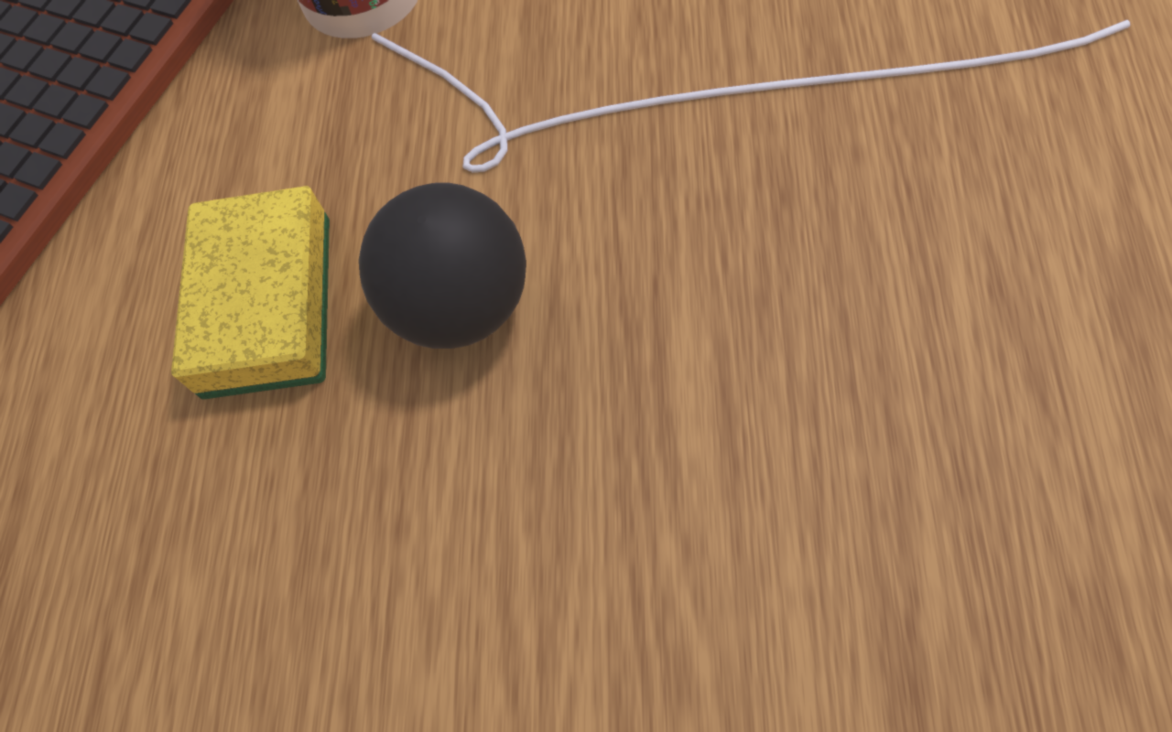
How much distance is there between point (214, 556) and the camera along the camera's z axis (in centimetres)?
37.2

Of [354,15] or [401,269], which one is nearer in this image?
[401,269]

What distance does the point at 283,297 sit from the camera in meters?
0.389

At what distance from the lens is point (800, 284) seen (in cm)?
39.5

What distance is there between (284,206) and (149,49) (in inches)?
5.65

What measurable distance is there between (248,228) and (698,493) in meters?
0.223

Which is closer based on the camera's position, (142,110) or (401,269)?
(401,269)

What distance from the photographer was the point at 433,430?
0.385 metres

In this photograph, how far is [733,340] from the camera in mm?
387

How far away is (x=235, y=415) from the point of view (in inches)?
15.66

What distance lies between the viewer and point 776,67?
0.447 metres

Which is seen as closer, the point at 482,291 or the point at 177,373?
the point at 482,291

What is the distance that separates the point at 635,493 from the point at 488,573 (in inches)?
2.52

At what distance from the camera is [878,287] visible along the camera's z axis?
1.281ft

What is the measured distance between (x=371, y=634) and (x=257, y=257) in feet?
0.543

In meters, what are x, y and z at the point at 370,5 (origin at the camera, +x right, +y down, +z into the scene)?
(-0.108, -0.181, 0.469)

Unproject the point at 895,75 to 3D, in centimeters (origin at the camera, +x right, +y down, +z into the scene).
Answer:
(14.4, -13.5, 43.5)
